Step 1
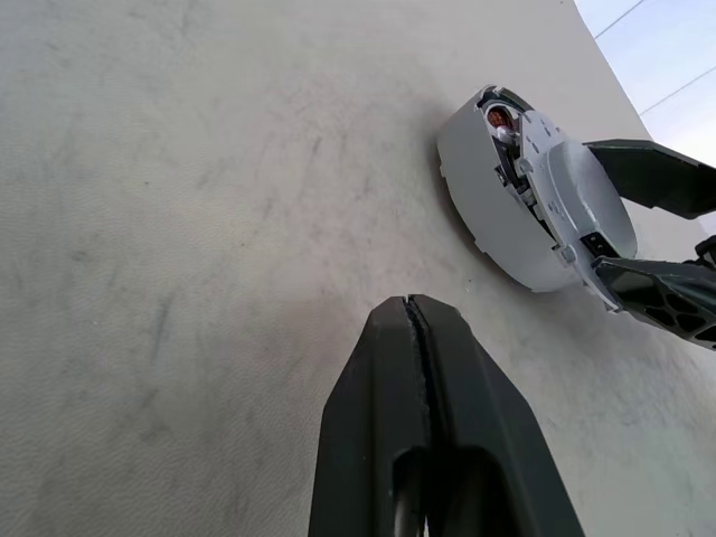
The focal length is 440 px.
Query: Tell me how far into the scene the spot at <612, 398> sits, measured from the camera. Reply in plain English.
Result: I'd estimate 0.203 m.
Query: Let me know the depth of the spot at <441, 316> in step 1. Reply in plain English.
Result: Somewhere near 0.080 m.
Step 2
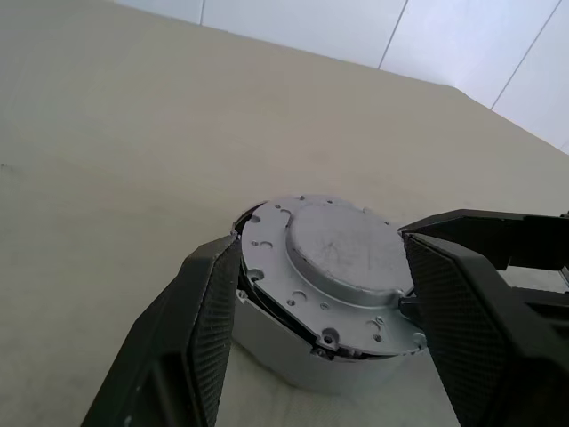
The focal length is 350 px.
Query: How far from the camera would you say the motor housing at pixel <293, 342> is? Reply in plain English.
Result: 0.127 m or so.
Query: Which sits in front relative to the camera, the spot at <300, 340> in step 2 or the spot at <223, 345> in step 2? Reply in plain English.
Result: Pretty sure it's the spot at <223, 345> in step 2.
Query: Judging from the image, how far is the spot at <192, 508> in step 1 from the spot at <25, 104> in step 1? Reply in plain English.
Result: They're about 0.100 m apart.
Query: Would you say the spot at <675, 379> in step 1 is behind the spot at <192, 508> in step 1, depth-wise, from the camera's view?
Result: yes
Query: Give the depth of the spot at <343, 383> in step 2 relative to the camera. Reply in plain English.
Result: Maybe 0.139 m.
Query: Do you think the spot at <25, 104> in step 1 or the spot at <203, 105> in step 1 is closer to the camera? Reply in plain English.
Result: It looks like the spot at <25, 104> in step 1 is nearer.
